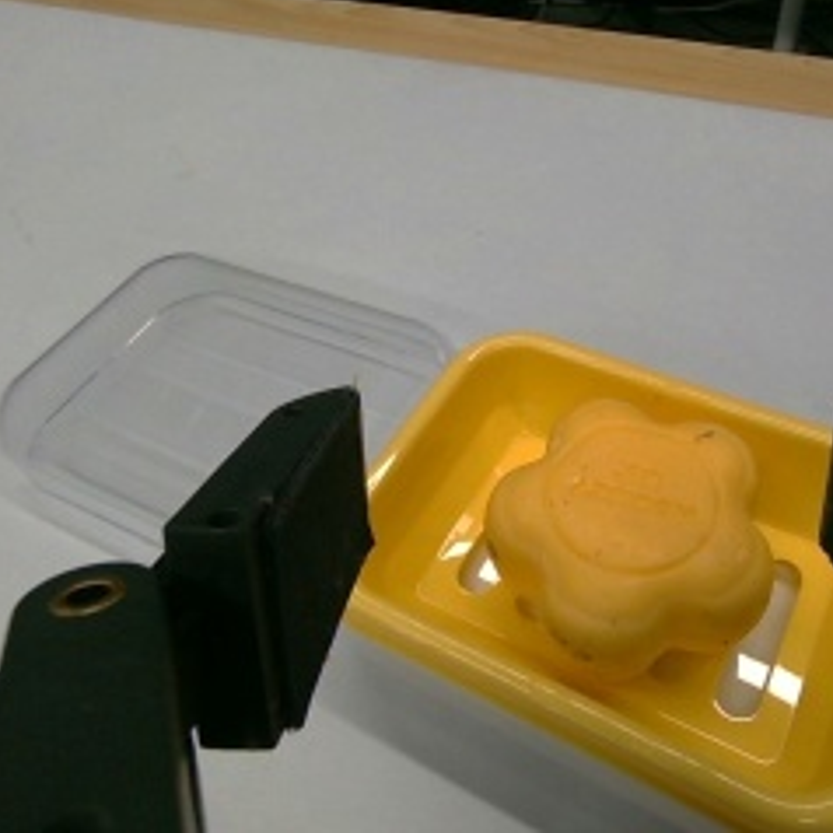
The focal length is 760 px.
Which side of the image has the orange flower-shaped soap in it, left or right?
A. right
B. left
A
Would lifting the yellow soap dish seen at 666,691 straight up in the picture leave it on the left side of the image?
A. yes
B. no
B
